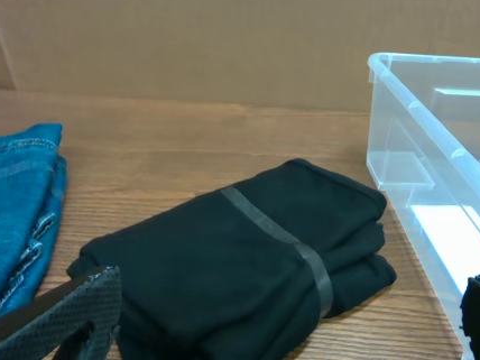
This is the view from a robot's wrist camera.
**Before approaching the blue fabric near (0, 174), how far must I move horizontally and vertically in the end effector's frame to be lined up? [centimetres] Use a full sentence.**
In gripper coordinates, pointing the fingers straight at the blue fabric near (0, 174) calls for a shift of 26.6 cm to the left and 8.4 cm down.

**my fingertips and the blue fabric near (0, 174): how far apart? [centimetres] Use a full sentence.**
From the fingertips, the distance to the blue fabric comes to 35.3 cm.

